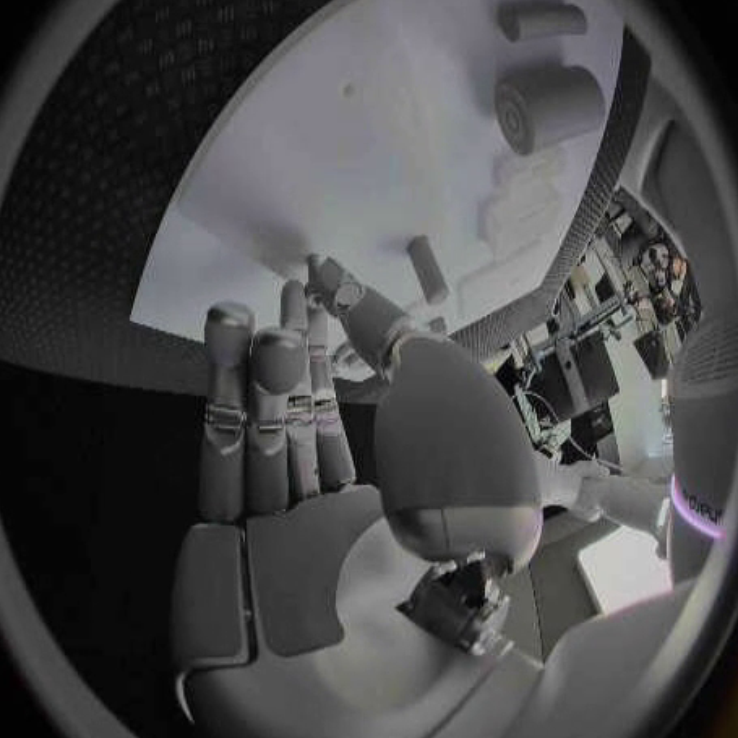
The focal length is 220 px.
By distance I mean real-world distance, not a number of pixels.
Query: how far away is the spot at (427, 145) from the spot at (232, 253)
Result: Estimated: 0.122 meters.
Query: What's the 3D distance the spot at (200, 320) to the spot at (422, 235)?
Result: approx 0.182 meters
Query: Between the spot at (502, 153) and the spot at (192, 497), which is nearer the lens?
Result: Going with the spot at (502, 153).
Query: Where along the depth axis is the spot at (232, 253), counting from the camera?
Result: Close to 0.108 meters.
